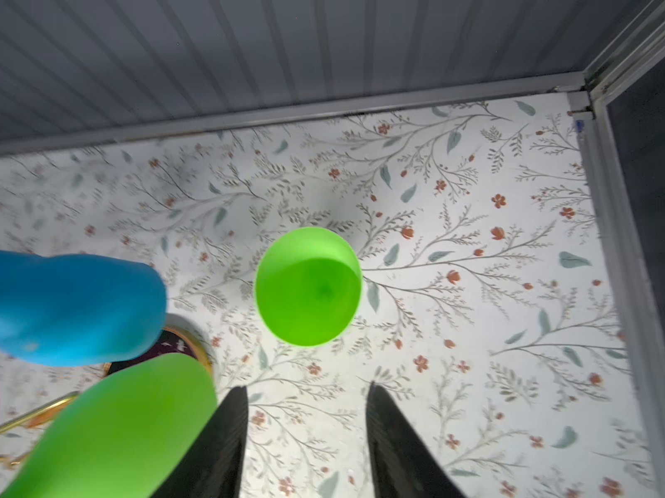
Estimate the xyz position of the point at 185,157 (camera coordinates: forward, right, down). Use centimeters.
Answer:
(43.0, -23.9, -13.7)

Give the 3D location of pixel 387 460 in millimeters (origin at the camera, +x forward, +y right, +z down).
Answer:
(76, 14, 52)

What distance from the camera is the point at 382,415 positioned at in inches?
3.16

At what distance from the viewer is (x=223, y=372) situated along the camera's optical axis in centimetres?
36.1

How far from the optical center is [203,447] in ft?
0.215

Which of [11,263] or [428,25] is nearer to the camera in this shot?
[11,263]

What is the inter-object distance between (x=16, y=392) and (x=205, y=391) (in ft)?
1.380

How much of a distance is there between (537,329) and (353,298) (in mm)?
249

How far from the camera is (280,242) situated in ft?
0.715

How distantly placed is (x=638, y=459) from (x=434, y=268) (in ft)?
0.823

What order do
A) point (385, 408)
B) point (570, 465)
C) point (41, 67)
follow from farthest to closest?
1. point (41, 67)
2. point (570, 465)
3. point (385, 408)

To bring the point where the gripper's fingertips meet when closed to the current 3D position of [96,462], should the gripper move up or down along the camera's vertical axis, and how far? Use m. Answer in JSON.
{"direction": "down", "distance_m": 0.053}

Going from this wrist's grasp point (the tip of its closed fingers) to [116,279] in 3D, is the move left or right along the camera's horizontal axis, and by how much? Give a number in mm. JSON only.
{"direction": "left", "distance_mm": 153}

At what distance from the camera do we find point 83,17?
0.297 m

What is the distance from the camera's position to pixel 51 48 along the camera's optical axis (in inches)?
12.94

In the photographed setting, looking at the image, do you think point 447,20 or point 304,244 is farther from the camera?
point 447,20

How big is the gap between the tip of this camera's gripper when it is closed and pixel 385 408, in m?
0.027

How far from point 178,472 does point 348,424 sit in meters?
0.318

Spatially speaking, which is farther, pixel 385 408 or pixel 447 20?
pixel 447 20

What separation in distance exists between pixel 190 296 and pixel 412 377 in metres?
0.310

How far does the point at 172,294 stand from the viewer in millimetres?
388

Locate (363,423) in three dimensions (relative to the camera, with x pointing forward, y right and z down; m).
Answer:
(0.334, 0.035, 0.191)

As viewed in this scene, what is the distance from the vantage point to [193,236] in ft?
1.321

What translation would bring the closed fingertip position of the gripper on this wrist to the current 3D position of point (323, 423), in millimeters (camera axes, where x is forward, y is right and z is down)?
(243, -5, 147)

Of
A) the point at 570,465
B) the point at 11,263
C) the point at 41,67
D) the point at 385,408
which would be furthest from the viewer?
the point at 41,67

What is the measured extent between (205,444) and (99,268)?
0.187 m

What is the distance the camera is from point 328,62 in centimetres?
37.6
